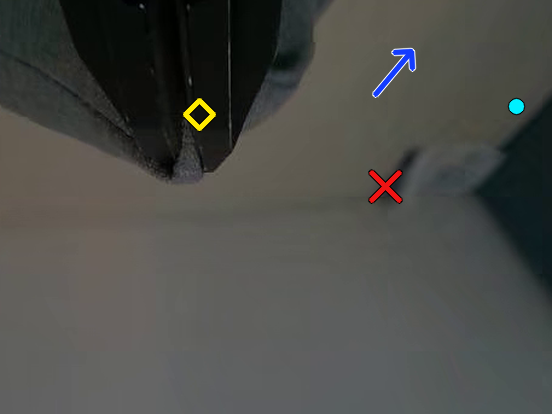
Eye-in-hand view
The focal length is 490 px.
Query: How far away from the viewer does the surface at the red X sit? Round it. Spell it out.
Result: one hundred seventeen centimetres
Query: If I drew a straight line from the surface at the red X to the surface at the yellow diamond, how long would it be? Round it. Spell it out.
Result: one hundred eleven centimetres
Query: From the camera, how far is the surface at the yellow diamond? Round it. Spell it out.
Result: nine centimetres
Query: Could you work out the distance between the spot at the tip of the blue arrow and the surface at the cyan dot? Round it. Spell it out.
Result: thirty-eight centimetres
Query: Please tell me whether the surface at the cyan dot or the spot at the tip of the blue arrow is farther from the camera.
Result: the surface at the cyan dot
